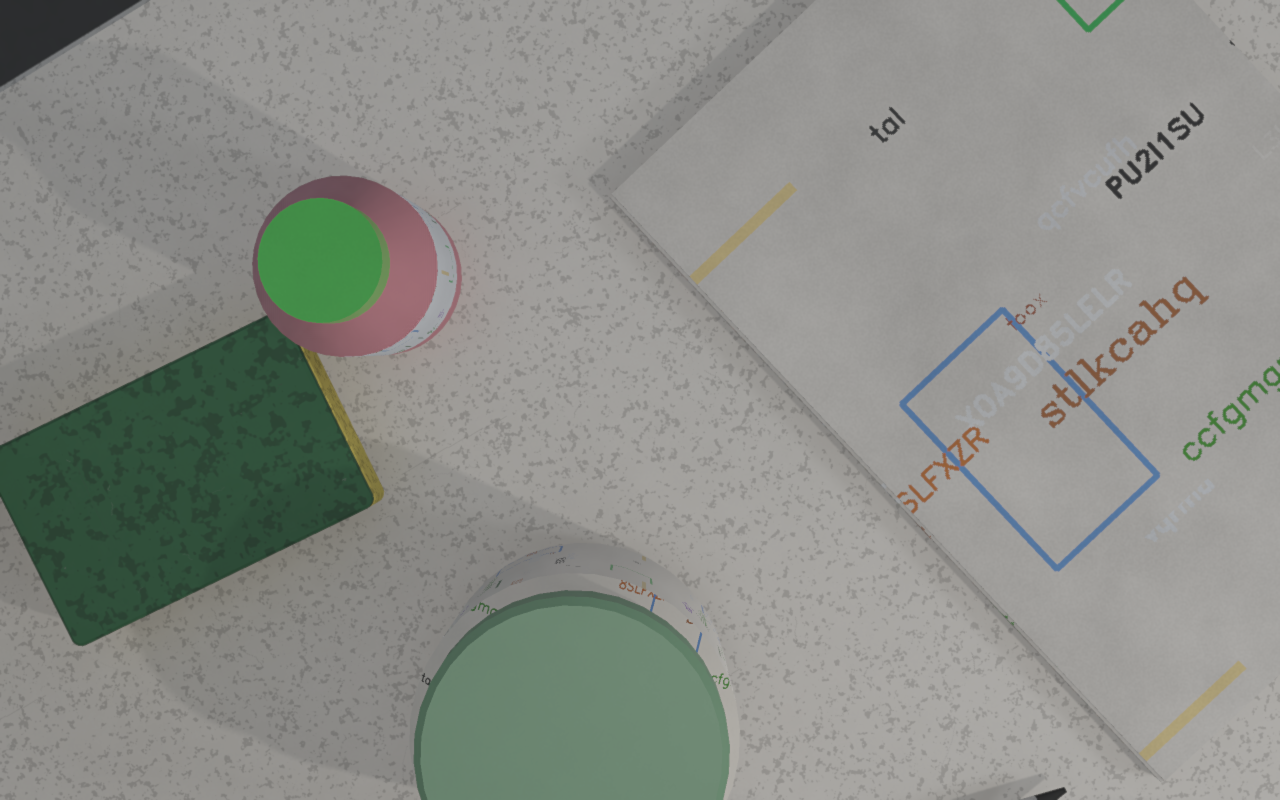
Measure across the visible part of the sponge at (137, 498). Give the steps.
Physical size ≈ 9.8 cm
Opposite edges: (28, 552), (339, 400)
Apparent size = √((339 - 28)² + (552 - 400)²) = 346 px
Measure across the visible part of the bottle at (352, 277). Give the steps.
Physical size ≈ 4.6 cm
Opposite edges: (316, 351), (395, 192)
Apparent size = √((395 - 316)² + (351 - 192)²) = 178 px
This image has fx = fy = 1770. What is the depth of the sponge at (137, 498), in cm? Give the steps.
Distance = focal length × physical size / apparent size = 1770 × 9.8 / 346 = 50.1 cm
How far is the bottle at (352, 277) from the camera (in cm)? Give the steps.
Distance = focal length × physical size / apparent size = 1770 × 4.6 / 178 = 45.7 cm
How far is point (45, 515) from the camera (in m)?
0.504
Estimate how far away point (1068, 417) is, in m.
0.520
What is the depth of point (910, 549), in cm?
53.1
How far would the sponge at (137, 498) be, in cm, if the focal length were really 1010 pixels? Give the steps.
Distance = focal length × physical size / apparent size = 1010 × 9.8 / 346 = 28.6 cm
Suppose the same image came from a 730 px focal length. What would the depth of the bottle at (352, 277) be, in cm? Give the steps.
Distance = focal length × physical size / apparent size = 730 × 4.6 / 178 = 18.9 cm
